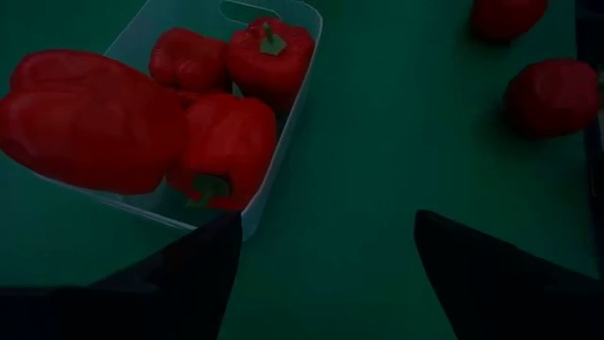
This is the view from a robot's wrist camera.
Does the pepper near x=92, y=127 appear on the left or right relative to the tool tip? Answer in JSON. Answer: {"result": "left"}
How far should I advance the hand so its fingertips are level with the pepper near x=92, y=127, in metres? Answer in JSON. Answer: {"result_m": 0.055}
